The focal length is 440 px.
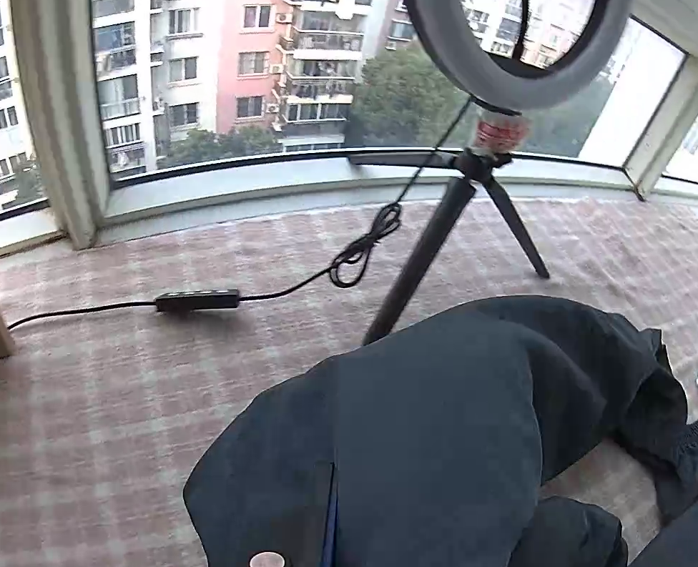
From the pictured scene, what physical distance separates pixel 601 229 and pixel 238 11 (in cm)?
52.1

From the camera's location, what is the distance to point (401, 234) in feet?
1.448

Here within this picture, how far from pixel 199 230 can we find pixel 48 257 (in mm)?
157

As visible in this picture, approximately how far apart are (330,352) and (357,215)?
6.83 inches

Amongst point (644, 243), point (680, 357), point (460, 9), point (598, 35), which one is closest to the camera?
point (460, 9)

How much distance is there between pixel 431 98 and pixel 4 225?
496 millimetres

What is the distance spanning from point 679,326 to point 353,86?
485mm

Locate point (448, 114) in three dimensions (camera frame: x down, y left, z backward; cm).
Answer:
(-21.9, -12.4, -51.9)

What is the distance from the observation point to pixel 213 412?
0.282 m

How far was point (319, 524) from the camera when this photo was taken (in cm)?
8.0

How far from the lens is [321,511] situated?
84 mm

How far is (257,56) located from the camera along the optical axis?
38.2 cm

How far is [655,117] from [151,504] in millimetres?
907

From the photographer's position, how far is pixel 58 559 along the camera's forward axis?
0.190 m

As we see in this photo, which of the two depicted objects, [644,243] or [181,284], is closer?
[181,284]

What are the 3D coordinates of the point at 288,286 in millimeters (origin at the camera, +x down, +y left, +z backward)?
(2, 51, -370)

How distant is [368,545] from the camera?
0.077m

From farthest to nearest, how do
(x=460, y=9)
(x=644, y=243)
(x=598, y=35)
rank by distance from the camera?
1. (x=644, y=243)
2. (x=598, y=35)
3. (x=460, y=9)

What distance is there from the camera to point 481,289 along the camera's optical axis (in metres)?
0.407

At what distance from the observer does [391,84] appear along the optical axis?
1.516 feet

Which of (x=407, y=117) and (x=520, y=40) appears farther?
(x=407, y=117)

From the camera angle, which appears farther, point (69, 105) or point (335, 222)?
point (335, 222)

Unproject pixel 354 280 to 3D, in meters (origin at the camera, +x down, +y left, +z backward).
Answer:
(-0.003, -0.005, -0.383)
